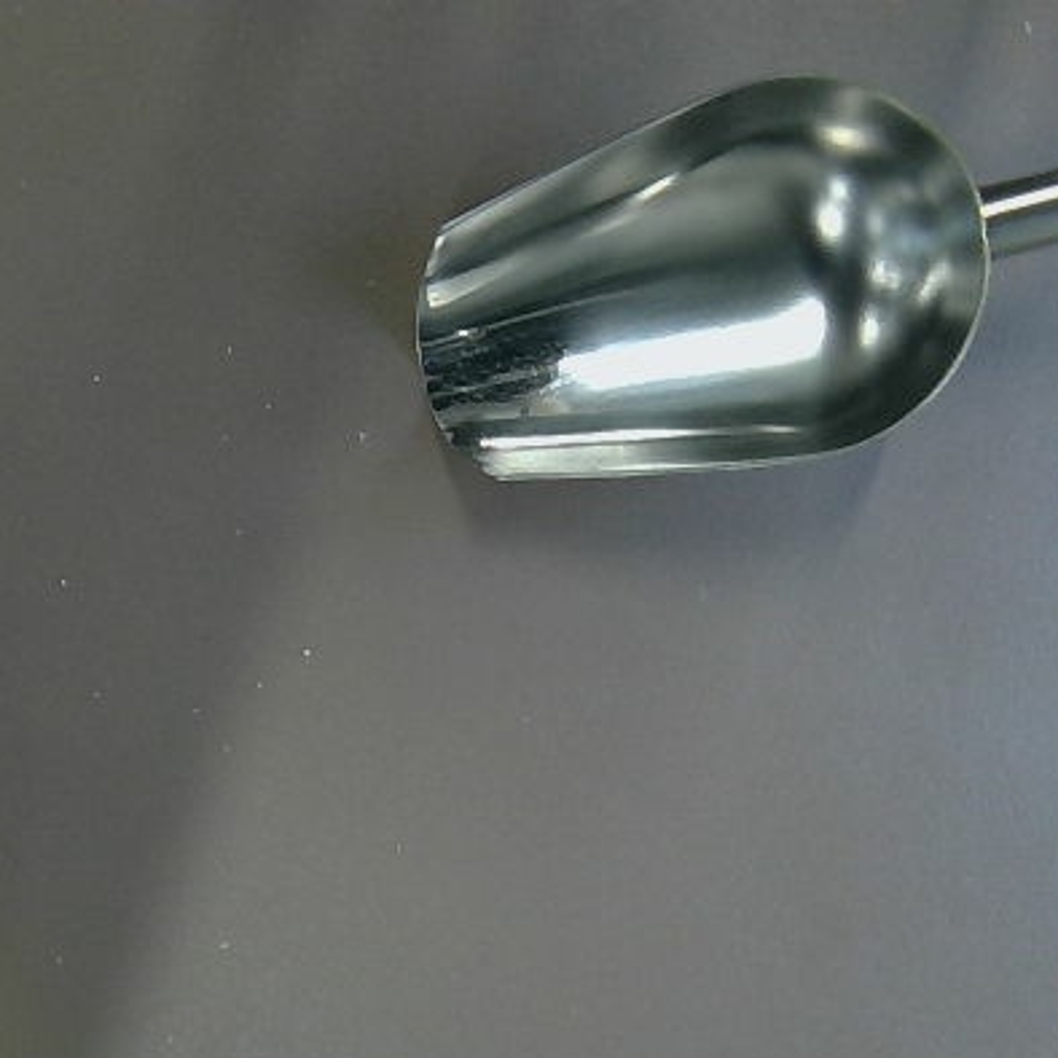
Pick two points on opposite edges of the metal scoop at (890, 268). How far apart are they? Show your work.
Real size ≈ 8.2 cm
Endpoints: (854, 86), (917, 404)
Apparent size = √((917 − 854)² + (404 − 86)²) = 324 px
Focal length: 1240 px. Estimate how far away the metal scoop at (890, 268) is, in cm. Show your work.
Distance from the camera = focal length × real size ÷ apparent size = 1240 × 8.2 ÷ 324 = 31.4 cm
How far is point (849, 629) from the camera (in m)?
0.362
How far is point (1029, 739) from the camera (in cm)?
36.6
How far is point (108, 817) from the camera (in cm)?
35.1
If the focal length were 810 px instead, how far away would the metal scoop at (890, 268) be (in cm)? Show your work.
Distance from the camera = focal length × real size ÷ apparent size = 810 × 8.2 ÷ 324 = 20.5 cm
